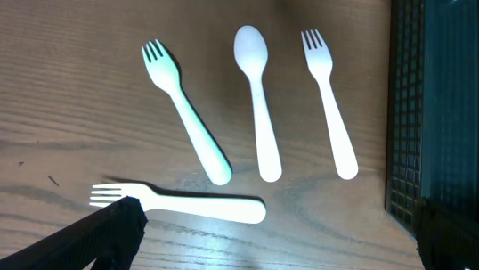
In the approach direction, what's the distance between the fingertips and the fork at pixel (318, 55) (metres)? Around 0.223 metres.
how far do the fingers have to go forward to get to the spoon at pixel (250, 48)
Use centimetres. Around 21.9 centimetres.
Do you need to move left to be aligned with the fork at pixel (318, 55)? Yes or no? No.
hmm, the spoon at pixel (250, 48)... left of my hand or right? Left.
